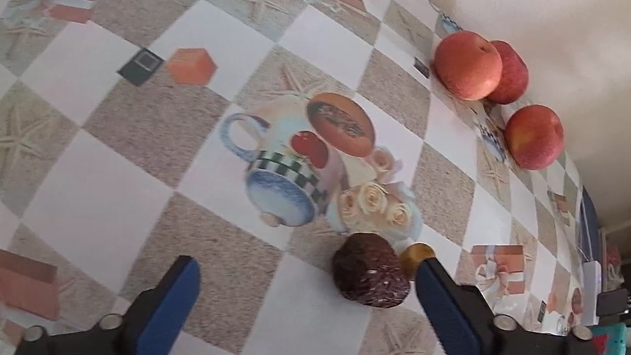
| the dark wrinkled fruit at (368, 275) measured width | 3.5 centimeters |
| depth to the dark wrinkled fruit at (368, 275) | 14.1 centimeters |
